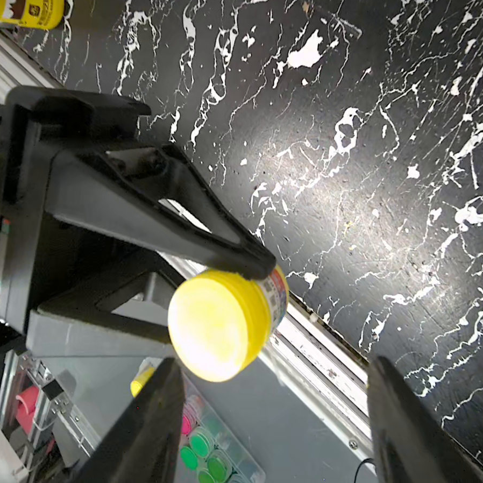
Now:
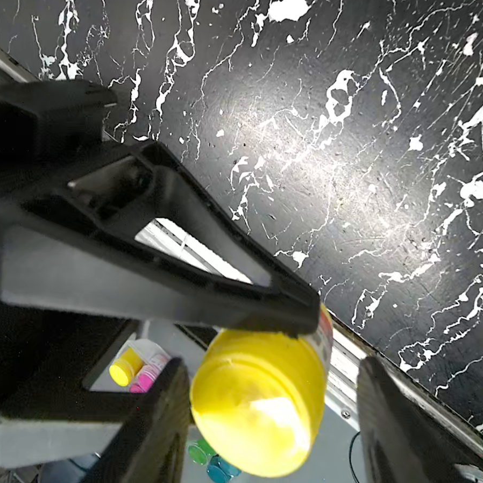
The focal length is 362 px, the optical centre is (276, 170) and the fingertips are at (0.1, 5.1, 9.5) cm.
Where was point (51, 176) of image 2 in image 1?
[97, 145]
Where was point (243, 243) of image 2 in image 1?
[225, 218]
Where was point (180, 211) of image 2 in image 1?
[184, 193]
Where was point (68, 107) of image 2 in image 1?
[114, 107]
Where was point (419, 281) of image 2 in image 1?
[421, 304]
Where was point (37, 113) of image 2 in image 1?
[94, 107]
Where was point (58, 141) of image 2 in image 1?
[105, 128]
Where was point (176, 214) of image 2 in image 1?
[181, 195]
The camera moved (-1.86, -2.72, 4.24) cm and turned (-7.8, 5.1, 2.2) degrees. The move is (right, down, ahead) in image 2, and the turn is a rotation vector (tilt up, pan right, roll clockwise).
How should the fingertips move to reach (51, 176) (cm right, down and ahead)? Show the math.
Same point in image 1: (97, 145)
Lens distortion: small
Corrected for the turn = (97, 145) rotated by (7.8, -5.1, -2.2) degrees = (49, 100)
Parallax in y = 100 - 176 = -76 px
Pixels from centre = 100 - 170 = -70 px
Depth = (focal length * move down - pixels from centre * move ahead) / parallax = (362 * (-2.72) - (-70) * 4.24) / (-76) = (-984.64 - (-296.8)) / (-76) = -687.84 / (-76) = 9.1 cm
Right of the camera = (x - centre x) * depth / focal length = (51 - 276) * 9.1 / 362 = -5.7 cm
Down from the camera = (y - centre y) * depth / focal length = (176 - 170) * 9.1 / 362 = 0.2 cm
Offset = (right, down, depth) - fingertips = (-5.7, 0.2, 9.1) - (0.1, 5.1, 9.5) = (-5.8, -4.9, -0.4) cm
Between the fingers? no
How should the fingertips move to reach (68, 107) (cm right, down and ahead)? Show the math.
Same point in image 1: (114, 107)
Lens distortion: small
Corrected for the turn = (114, 107) rotated by (7.8, -5.1, -2.2) degrees = (64, 58)
Parallax in y = 58 - 107 = -49 px
Pixels from centre = 58 - 170 = -112 px
Depth = (focal length * move down - pixels from centre * move ahead) / parallax = (362 * (-2.72) - (-112) * 4.24) / (-49) = (-984.64 - (-474.88)) / (-49) = -509.76 / (-49) = 10.4 cm
Right of the camera = (x - centre x) * depth / focal length = (68 - 276) * 10.4 / 362 = -6.0 cm
Down from the camera = (y - centre y) * depth / focal length = (107 - 170) * 10.4 / 362 = -1.8 cm
Offset = (right, down, depth) - fingertips = (-6.0, -1.8, 10.4) - (0.1, 5.1, 9.5) = (-6.1, -6.9, 0.9) cm
Between the fingers? no
